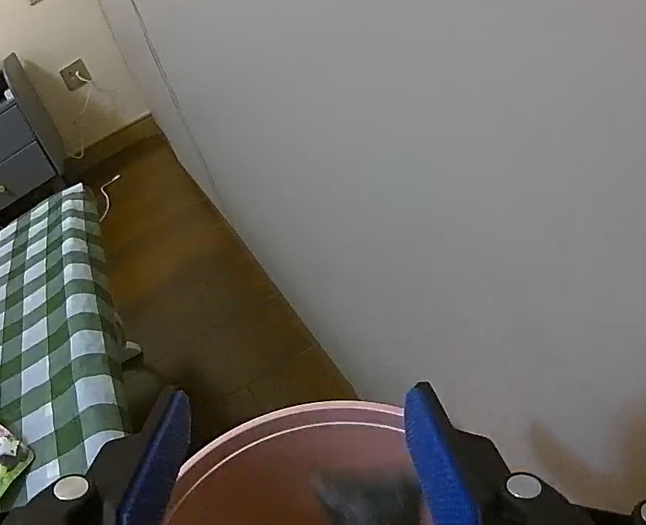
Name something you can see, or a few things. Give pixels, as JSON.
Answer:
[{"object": "black wrapper", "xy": [374, 516]}]

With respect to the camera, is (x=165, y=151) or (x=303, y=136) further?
(x=165, y=151)

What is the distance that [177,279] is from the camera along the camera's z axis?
0.94m

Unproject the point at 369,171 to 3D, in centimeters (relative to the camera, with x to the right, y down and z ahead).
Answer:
(2.2, -4.3, 21.9)

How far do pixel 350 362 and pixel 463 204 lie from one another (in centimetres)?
36.5

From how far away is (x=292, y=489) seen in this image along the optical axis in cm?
33.3

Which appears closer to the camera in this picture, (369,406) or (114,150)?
(369,406)

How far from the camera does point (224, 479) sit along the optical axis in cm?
30.3

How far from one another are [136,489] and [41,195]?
54.92 inches

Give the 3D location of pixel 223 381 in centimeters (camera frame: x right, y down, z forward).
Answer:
(-15.7, 18.9, 72.7)

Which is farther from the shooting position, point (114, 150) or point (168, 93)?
point (114, 150)

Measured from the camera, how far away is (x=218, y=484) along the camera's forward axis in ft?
0.98

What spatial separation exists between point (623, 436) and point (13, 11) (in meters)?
1.72

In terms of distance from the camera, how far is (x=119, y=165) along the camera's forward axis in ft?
4.80

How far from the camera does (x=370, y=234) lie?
10.23 inches

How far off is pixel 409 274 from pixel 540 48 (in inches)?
6.11

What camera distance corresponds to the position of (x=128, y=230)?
1149mm

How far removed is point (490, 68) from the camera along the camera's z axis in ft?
0.37
